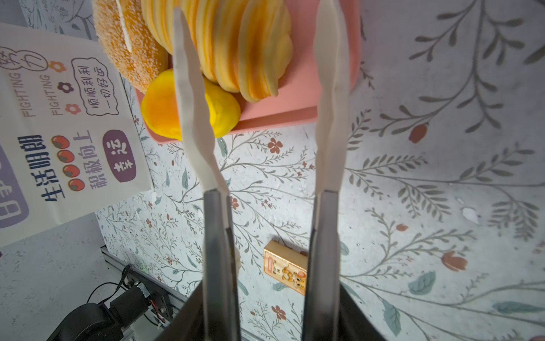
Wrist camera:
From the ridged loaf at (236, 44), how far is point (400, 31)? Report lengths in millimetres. 96 mm.
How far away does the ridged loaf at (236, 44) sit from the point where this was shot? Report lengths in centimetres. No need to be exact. 12 cm.
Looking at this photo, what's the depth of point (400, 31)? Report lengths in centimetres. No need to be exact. 11 cm.
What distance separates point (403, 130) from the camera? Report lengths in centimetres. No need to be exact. 12 cm.
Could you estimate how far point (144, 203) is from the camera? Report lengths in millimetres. 351 mm.
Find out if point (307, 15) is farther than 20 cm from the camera Nope.
